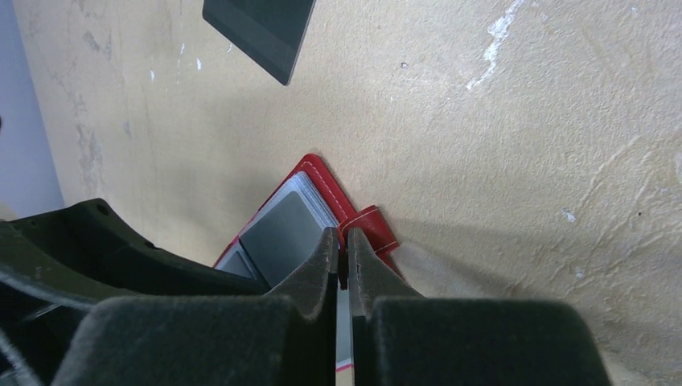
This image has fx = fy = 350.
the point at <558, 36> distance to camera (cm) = 10
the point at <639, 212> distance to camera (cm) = 10
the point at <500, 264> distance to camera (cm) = 13
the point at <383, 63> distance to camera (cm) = 14
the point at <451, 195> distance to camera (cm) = 14
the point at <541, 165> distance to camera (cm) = 11
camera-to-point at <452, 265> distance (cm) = 14
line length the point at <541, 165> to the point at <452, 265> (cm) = 5
